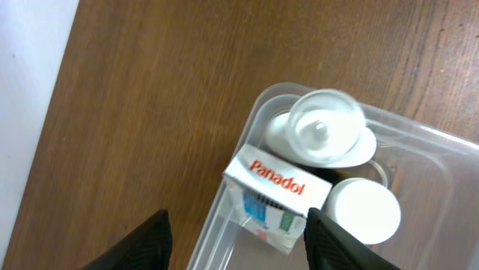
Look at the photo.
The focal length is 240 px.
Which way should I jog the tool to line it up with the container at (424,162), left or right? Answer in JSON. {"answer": "right"}
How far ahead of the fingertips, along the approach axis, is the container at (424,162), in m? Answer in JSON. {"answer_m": 0.107}
